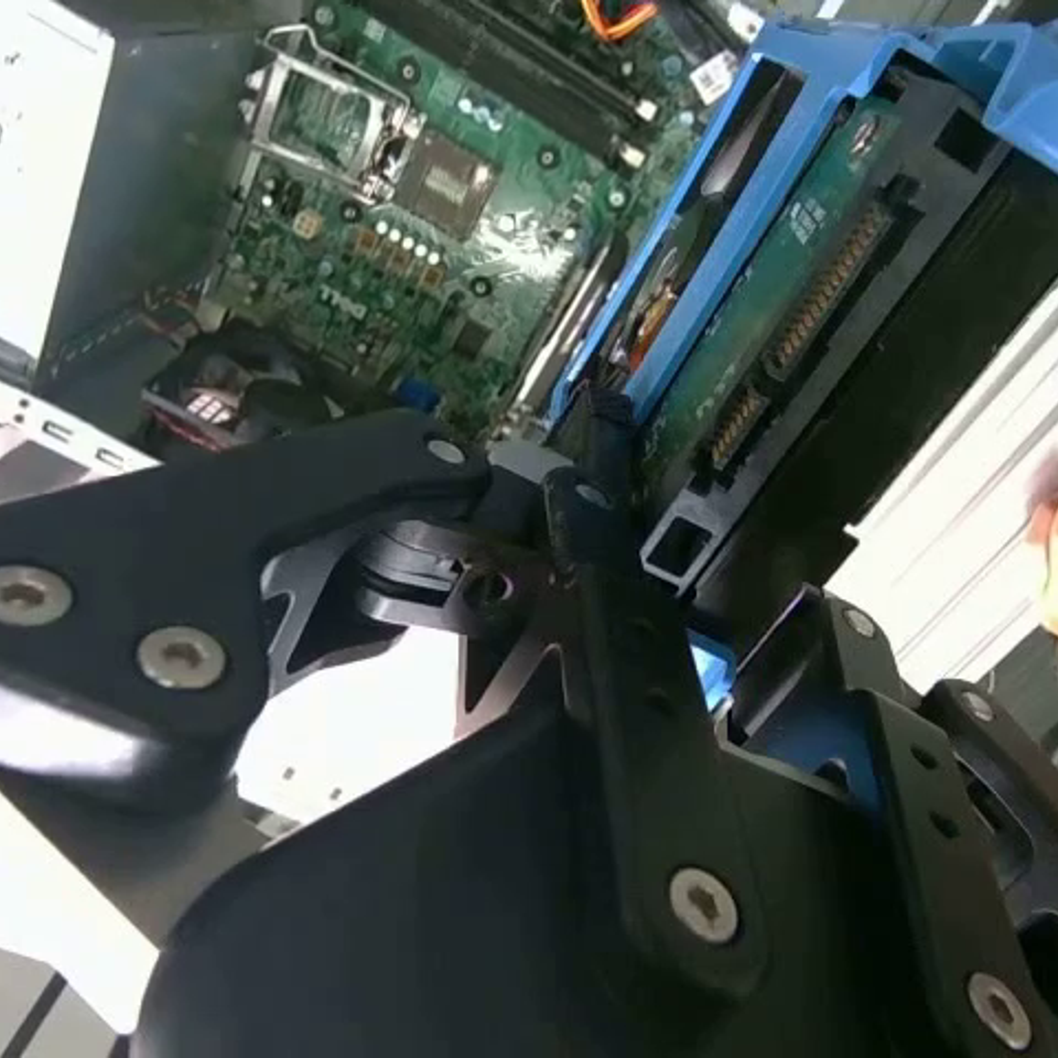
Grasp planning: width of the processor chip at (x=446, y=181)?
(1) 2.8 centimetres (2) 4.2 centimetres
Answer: (2)
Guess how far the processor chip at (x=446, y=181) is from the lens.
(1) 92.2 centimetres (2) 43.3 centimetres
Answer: (2)
